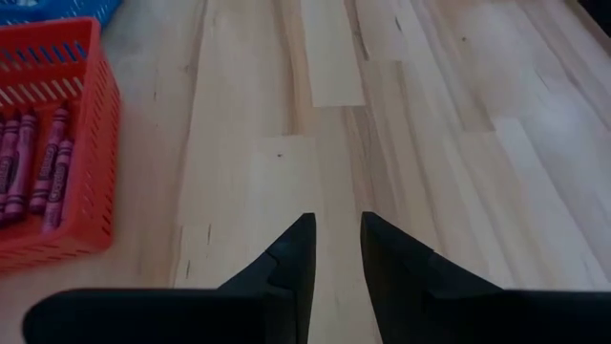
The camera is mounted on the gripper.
Along the direction of approach, how far does the magenta crayon at (62,115) lie ahead of the tips? I need it in centimeters. roughly 12.4cm
remaining TCP advance to the red basket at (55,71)? I need it in centimeters. roughly 12.8cm
The gripper needs to line up with the red basket; what side-to-side move does that take? I need it in centimeters. left 18.7cm
Check: the magenta crayon at (62,115) lies to the left of the end effector? (Y/N) Y
Need the vertical delta between the gripper's pointing axis and the magenta crayon at (62,115) in tool coordinates. I need it in centimeters. up 1.8cm
Do the fingers need to come up or go down in the wrist cam's view to aim at the red basket? up
